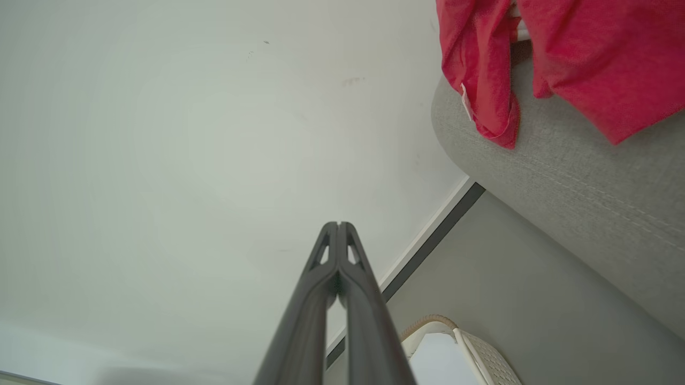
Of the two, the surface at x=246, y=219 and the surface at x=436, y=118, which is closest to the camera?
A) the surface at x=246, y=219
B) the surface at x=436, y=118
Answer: B
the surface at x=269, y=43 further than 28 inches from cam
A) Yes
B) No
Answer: B
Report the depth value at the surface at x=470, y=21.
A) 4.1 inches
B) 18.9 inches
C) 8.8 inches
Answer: C
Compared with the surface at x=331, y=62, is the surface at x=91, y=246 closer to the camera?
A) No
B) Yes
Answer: A
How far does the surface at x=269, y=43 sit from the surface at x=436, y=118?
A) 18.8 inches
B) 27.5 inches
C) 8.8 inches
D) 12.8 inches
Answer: D
